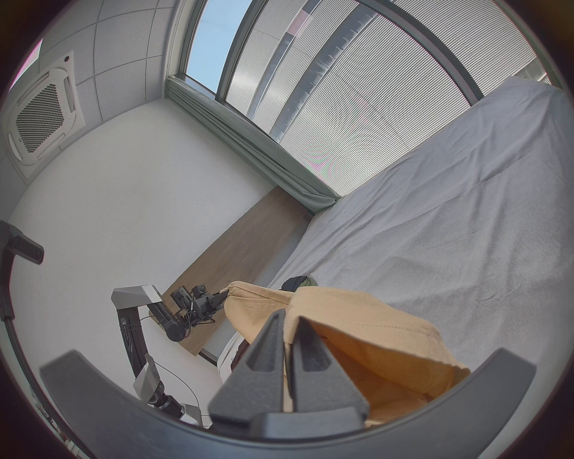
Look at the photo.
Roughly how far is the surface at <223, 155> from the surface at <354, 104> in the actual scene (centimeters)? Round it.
124
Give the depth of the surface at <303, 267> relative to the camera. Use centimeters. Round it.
80
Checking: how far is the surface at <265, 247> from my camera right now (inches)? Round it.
47
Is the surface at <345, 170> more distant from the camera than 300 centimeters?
no
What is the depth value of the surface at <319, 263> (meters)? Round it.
0.70
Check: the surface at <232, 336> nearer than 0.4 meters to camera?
no
